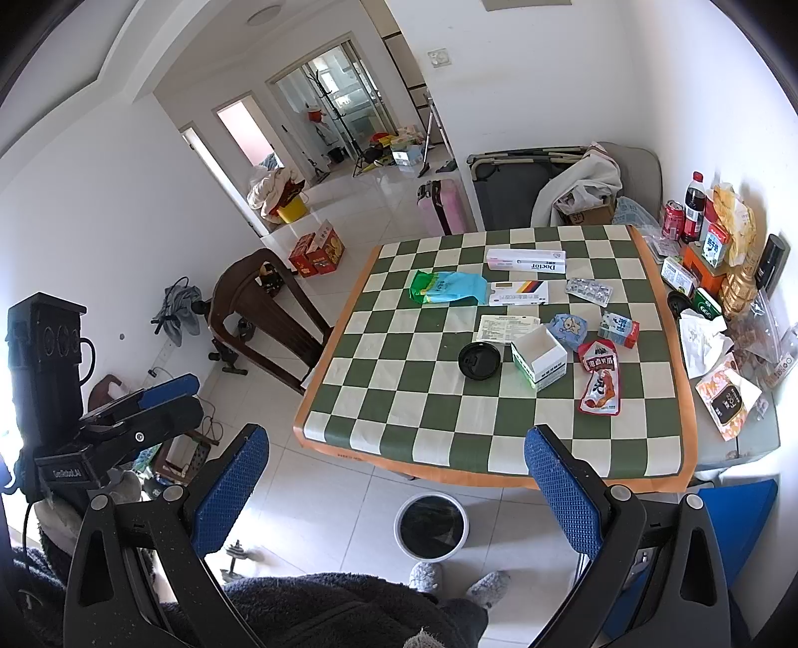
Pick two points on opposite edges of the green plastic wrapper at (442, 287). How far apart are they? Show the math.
Real size: about 19.9 cm
Edges: (410, 287), (487, 289)
Size in pixels = sqrt((487 - 410)^2 + (289 - 287)^2) = 77 px
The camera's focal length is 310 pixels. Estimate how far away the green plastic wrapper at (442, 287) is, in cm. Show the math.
Distance = focal length * real size / size in pixels = 310 * 19.9 / 77 = 80.1 cm
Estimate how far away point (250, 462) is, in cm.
9.9
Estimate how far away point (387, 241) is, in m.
2.438
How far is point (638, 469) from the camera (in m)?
0.371
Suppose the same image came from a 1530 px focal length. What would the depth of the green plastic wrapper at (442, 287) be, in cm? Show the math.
Distance = focal length * real size / size in pixels = 1530 * 19.9 / 77 = 395.4 cm
